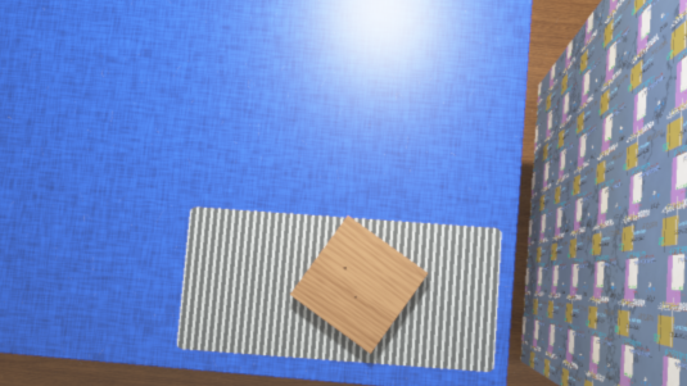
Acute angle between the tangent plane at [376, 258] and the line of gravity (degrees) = 90
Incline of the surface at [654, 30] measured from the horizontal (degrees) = 90
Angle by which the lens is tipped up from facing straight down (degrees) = 10
